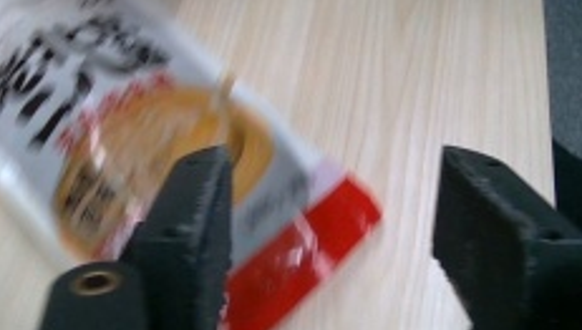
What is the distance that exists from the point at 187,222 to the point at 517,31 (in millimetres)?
217

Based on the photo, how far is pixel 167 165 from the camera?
0.567ft

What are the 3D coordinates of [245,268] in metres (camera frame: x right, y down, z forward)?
(-0.013, 0.031, 0.163)

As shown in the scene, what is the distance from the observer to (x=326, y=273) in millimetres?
171

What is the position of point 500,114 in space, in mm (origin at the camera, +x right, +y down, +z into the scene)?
(86, -21, 224)

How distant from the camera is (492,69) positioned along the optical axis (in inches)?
9.22

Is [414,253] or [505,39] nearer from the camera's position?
[414,253]

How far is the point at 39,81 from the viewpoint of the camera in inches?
7.18

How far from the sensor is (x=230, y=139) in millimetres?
183

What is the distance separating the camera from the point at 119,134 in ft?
0.577

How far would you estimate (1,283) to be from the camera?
168 mm

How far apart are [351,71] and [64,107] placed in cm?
11.0

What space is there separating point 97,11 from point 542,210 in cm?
18.3

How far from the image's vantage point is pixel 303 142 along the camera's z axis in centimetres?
20.3

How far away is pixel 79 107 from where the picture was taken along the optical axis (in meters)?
0.179

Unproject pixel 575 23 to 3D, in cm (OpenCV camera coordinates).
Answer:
(62.0, -30.8, 118.4)

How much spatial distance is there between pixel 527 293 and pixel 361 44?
17.0 centimetres

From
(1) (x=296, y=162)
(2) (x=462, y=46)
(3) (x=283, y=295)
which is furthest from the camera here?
(2) (x=462, y=46)

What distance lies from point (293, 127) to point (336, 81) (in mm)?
28

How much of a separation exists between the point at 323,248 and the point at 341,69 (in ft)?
0.270

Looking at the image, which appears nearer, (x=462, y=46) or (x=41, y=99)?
(x=41, y=99)

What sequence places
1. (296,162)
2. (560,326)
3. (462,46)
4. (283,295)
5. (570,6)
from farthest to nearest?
(570,6), (462,46), (296,162), (283,295), (560,326)
